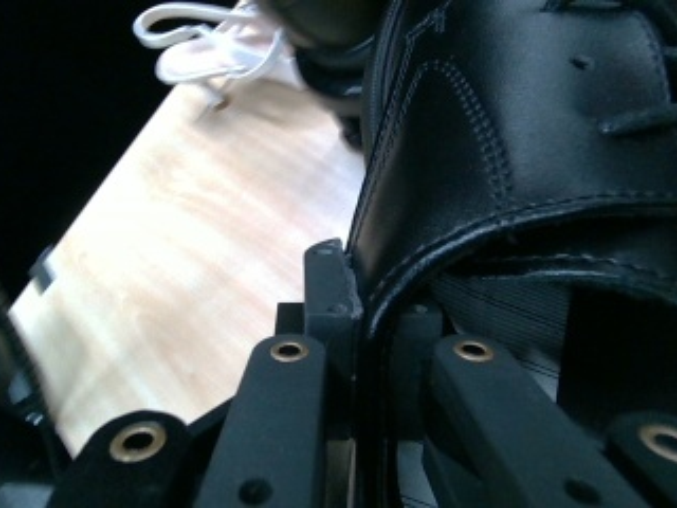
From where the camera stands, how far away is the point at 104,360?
412mm

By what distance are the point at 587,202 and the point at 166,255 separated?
40.6cm

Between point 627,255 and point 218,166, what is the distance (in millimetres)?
410

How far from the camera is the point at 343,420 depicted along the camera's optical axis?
8.4cm

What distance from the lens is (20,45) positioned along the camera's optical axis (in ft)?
1.931

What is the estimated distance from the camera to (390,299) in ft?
0.272

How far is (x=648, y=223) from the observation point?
0.269 ft

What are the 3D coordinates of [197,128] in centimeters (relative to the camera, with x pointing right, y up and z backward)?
(-14.8, 13.2, -47.6)

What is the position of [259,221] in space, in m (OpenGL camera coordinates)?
(-0.070, 0.029, -0.399)

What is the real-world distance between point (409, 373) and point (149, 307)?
0.381 meters

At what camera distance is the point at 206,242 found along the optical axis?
415 mm

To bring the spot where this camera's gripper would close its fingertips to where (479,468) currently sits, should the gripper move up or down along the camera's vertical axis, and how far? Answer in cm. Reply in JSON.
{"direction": "down", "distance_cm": 2.0}

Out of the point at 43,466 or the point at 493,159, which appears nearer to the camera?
the point at 493,159

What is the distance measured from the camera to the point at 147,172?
484 mm

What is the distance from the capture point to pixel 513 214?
0.259 feet

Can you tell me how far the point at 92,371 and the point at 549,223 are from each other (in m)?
0.442

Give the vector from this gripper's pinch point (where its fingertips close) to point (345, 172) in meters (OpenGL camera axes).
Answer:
(0.002, 0.074, -0.269)

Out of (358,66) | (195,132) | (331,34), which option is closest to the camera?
(331,34)

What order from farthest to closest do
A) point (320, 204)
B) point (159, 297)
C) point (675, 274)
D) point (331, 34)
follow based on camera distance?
point (159, 297)
point (320, 204)
point (331, 34)
point (675, 274)

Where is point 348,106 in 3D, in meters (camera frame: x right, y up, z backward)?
(0.005, 0.086, -0.270)

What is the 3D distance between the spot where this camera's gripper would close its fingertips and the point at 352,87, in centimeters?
17.9

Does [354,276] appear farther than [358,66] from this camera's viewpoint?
No

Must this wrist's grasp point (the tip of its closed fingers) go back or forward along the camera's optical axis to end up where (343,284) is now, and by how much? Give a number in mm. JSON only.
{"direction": "back", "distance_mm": 19}

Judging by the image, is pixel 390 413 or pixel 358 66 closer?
pixel 390 413

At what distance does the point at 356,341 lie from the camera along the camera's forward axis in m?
0.085

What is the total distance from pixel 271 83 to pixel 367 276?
16.13 inches

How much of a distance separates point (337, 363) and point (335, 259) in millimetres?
33
